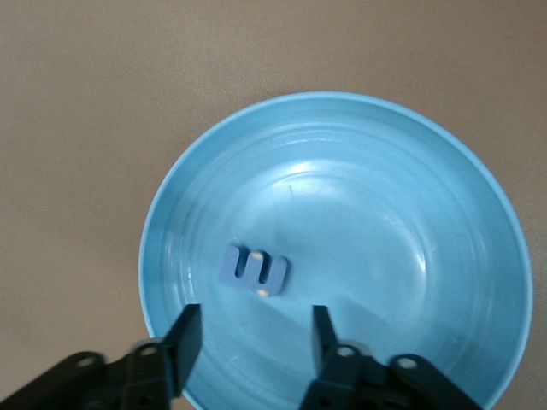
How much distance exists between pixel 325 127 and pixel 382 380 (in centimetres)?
11.7

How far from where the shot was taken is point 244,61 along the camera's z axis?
19.1 centimetres

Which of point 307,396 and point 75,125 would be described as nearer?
point 307,396

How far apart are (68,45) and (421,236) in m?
0.244

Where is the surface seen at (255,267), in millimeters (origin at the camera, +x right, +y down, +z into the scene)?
(-12, 34, 189)

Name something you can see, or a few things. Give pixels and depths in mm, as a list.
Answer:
- blue plate (385, 214): 177 mm

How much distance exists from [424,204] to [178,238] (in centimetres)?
13.6

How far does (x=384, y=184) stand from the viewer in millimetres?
174

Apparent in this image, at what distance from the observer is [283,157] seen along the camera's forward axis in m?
0.181

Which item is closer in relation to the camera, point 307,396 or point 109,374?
point 307,396

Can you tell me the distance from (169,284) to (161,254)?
0.061ft

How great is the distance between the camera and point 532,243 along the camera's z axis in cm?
17.1

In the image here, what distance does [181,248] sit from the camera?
0.194m

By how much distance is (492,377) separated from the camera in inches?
6.29

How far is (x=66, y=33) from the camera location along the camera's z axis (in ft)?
0.690

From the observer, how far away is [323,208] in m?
0.183

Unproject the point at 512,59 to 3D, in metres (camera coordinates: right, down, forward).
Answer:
(0.118, -0.075, 0.165)
